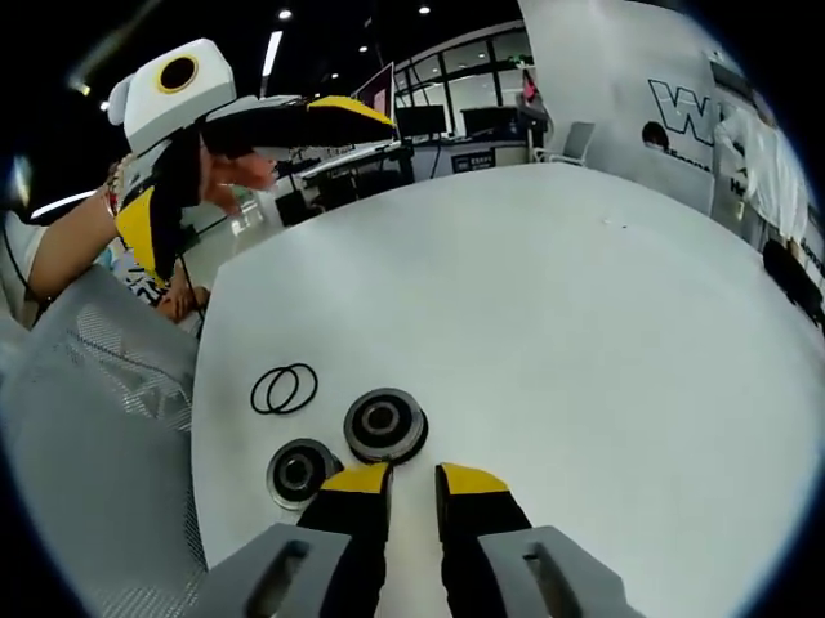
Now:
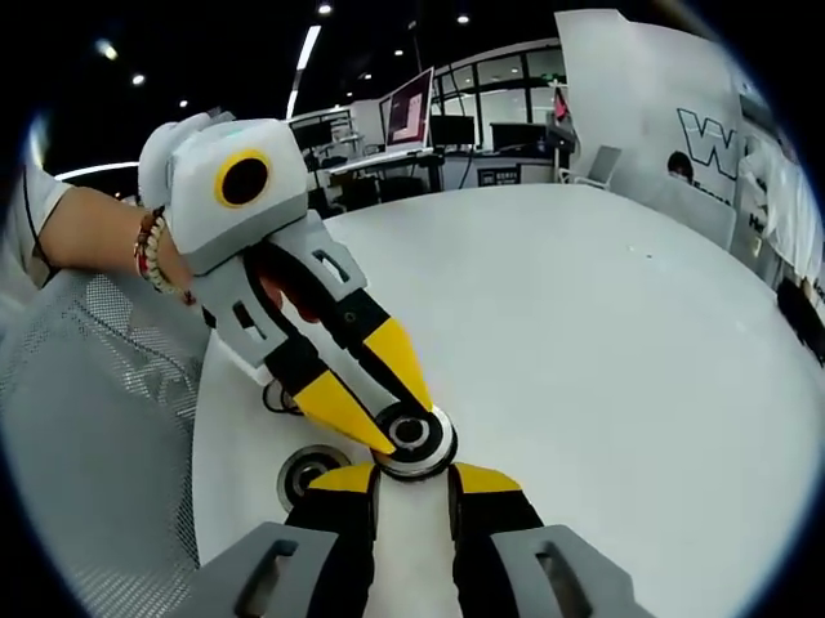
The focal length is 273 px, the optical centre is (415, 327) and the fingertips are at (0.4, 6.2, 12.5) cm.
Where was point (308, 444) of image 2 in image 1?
[292, 439]
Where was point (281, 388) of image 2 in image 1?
[267, 389]
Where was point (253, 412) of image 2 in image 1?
[242, 415]
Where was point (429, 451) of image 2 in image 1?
[399, 436]
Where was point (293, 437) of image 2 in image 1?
[279, 434]
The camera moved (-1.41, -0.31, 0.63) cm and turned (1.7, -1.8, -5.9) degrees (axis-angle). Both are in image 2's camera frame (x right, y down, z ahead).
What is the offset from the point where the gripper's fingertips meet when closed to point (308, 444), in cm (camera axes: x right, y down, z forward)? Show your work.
Match in image 1: (292, 439)
Lens distortion: too large to triangulate
Estimated depth ~ 14.1 cm
Right of the camera ~ -6.2 cm
Down from the camera ~ 6.9 cm
From the fingertips = (right, down, depth) - fingertips = (-6.2, 6.9, 14.1) - (0.4, 6.2, 12.5) = (-6.6, 0.7, 1.6) cm
Between the fingers? no
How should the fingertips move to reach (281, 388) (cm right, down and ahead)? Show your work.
Match in image 1: (267, 389)
Lens distortion: too large to triangulate
Estimated depth ~ 17.6 cm
Right of the camera ~ -9.6 cm
Down from the camera ~ 4.4 cm
From the fingertips = (right, down, depth) - fingertips = (-9.6, 4.4, 17.6) - (0.4, 6.2, 12.5) = (-10.0, -1.8, 5.1) cm
Between the fingers? no
